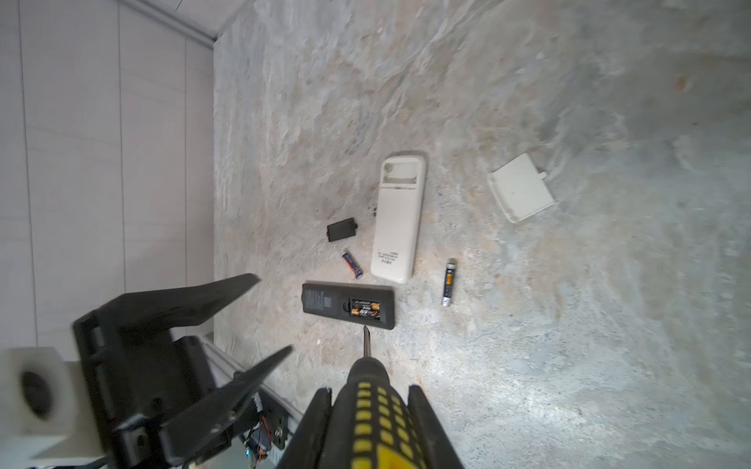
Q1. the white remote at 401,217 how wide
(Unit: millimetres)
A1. 54 millimetres

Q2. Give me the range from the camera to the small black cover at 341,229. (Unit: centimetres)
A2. 38 centimetres

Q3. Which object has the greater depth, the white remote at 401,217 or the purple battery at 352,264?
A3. the purple battery

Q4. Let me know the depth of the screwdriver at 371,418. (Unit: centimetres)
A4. 7 centimetres

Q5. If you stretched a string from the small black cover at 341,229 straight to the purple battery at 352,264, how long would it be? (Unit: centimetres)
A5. 5 centimetres

